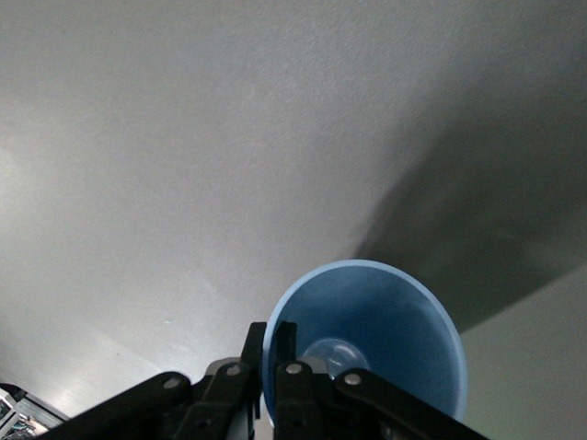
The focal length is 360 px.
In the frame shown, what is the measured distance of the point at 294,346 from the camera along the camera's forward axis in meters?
0.140

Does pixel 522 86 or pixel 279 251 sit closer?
pixel 522 86

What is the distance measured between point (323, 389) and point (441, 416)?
0.037 m

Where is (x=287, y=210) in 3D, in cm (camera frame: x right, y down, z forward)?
(-0.3, -0.5, 19.7)

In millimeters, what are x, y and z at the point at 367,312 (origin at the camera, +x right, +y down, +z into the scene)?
(39, 49, 186)

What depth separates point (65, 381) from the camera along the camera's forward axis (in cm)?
71.1

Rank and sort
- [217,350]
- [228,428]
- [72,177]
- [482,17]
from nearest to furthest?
[228,428] → [482,17] → [72,177] → [217,350]

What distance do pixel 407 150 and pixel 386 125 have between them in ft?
0.045

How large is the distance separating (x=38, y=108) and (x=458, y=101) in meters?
0.247

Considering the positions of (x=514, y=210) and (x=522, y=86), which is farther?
(x=514, y=210)

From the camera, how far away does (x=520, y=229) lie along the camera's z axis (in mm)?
150

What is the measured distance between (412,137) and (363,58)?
37 millimetres

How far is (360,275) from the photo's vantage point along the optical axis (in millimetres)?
161

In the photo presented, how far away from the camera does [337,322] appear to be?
0.668 ft

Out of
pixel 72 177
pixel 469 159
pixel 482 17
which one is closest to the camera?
pixel 482 17

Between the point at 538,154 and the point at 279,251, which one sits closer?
the point at 538,154

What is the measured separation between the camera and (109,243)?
11.77 inches

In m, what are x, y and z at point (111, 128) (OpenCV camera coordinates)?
(-0.109, -0.055, 0.213)

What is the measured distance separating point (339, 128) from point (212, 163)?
7.8 cm

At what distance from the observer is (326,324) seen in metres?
0.204

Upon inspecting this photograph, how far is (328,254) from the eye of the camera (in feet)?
0.675

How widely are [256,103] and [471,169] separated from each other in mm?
98

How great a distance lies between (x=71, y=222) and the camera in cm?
30.3
